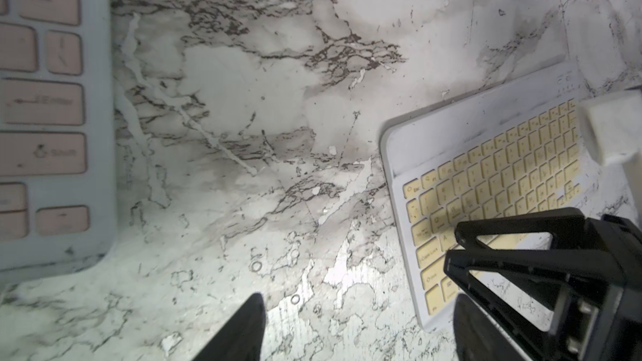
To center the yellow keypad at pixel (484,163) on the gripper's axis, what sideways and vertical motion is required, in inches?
To line the gripper up with the yellow keypad at pixel (484,163) in its own frame, it should move 4.4 in to the right and 1.0 in down.

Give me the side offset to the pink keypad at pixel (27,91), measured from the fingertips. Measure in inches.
Roughly 4.5 in to the left for the pink keypad at pixel (27,91).

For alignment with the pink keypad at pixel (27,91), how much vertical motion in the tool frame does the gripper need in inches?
2.4 in up in the tool frame.

